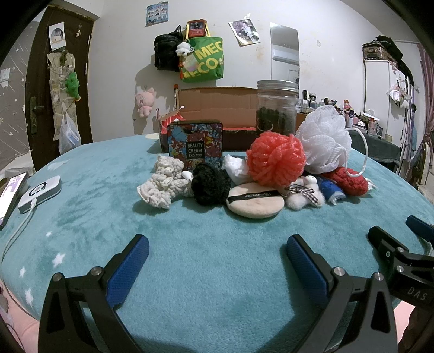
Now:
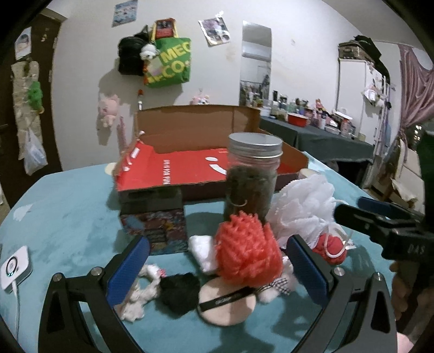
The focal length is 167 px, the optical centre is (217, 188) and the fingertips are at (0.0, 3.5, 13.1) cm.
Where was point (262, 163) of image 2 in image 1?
[285, 95]
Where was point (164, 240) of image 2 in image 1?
[201, 156]
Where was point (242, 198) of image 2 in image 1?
[269, 123]
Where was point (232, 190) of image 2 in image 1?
[261, 119]
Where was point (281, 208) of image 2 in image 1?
[302, 130]
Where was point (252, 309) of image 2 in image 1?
[281, 208]
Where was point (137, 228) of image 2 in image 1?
[180, 140]
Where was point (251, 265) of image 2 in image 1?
[277, 155]
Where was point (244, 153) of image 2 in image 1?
[270, 87]
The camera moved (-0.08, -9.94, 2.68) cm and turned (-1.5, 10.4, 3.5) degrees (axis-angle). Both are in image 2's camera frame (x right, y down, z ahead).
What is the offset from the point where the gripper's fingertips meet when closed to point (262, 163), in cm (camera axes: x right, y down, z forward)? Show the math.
Same point in image 1: (285, 95)
Lens distortion: too large to triangulate
Estimated depth ≈ 14.8 cm
Right of the camera = (x − centre x) × depth / focal length = (262 − 217) × 14.8 / 167 = 4.0 cm
Down from the camera = (y − centre y) × depth / focal length = (163 − 188) × 14.8 / 167 = -2.2 cm
Offset = (right, down, depth) − fingertips = (4.0, -2.2, 14.8) − (0.0, 3.5, 13.1) = (4.0, -5.7, 1.7) cm
If I closed now, would that point be between the fingertips? no
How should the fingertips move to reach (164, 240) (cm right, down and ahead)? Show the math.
Same point in image 1: (201, 156)
Lens distortion: small
Without the rotation = (201, 156) rotated by (1.5, -10.4, -3.5) degrees = (167, 152)
Shift in y = 152 − 240 = -88 px
Pixels from centre = 152 − 188 = -36 px
Depth = (focal length × move down − pixels from centre × move ahead) / shift = (167 × (-9.94) − (-36) × 2.68) / (-88) = (-1659.98 − (-96.48)) / (-88) = -1563.5 / (-88) = 17.8 cm
Right of the camera ≈ -6.1 cm
Down from the camera ≈ 6.0 cm
Offset = (right, down, depth) − fingertips = (-6.1, 6.0, 17.8) − (0.0, 3.5, 13.1) = (-6.1, 2.5, 4.7) cm
If I closed now, would that point be between the fingertips? no
